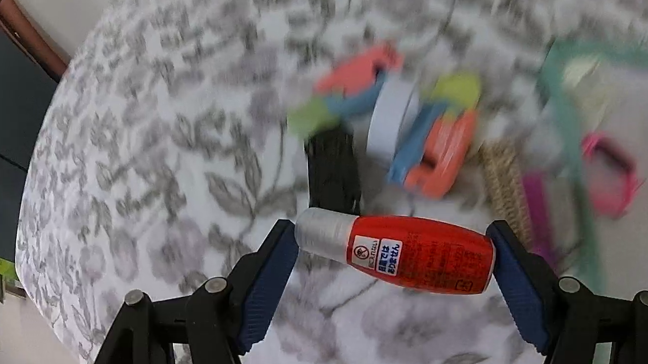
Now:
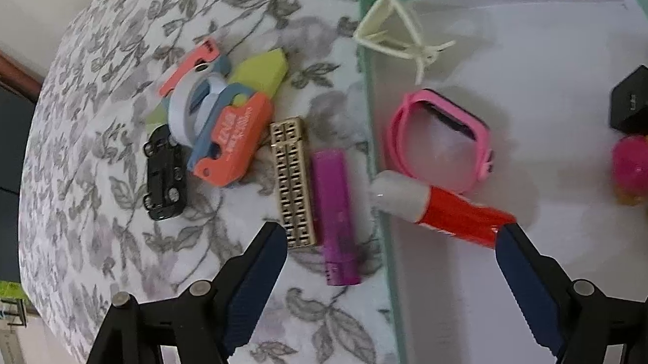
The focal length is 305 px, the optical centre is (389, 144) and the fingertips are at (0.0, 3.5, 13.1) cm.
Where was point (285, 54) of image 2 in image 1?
[481, 79]
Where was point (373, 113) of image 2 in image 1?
[569, 147]
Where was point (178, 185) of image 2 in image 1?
[356, 195]
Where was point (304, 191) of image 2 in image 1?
[520, 211]
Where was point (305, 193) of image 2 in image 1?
[521, 213]
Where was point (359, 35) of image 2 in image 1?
[571, 79]
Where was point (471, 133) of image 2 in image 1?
[626, 173]
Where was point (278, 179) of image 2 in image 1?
[490, 197]
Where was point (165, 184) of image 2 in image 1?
[346, 193]
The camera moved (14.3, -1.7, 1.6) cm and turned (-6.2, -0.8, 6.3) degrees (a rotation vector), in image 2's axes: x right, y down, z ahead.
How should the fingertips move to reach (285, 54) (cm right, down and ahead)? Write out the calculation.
Same point in image 1: (481, 79)
Lens distortion: small
Corrected for the turn = (481, 79) rotated by (6.2, 0.8, -6.3) degrees = (479, 33)
Disparity in x = 479 - 285 = 194 px
Pixels from centre = 479 - 389 = 90 px
Depth = (focal length × move right - pixels from centre × move ahead) / disparity = (305 × 14.3 - 90 × 1.6) / 194 = (4361.5 - 144) / 194 = 4217.5 / 194 = 21.7 cm
Right of the camera ≈ -8.0 cm
Down from the camera ≈ -7.0 cm
From the fingertips = (right, down, depth) - fingertips = (-8.0, -7.0, 21.7) - (0.0, 3.5, 13.1) = (-8.0, -10.5, 8.6) cm
If I closed now, would that point be between the fingertips? no
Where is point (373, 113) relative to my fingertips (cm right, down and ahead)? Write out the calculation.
Same point in image 1: (569, 147)
Lens distortion: too large to triangulate
Depth by eye ≈ 17.6 cm
Right of the camera = (x - centre x) × depth / focal length = (373 - 389) × 17.6 / 305 = -0.9 cm
Down from the camera = (y - centre y) × depth / focal length = (113 - 144) × 17.6 / 305 = -1.8 cm
From the fingertips = (right, down, depth) - fingertips = (-0.9, -1.8, 17.6) - (0.0, 3.5, 13.1) = (-0.9, -5.3, 4.5) cm
If I closed now, would that point be between the fingertips? no
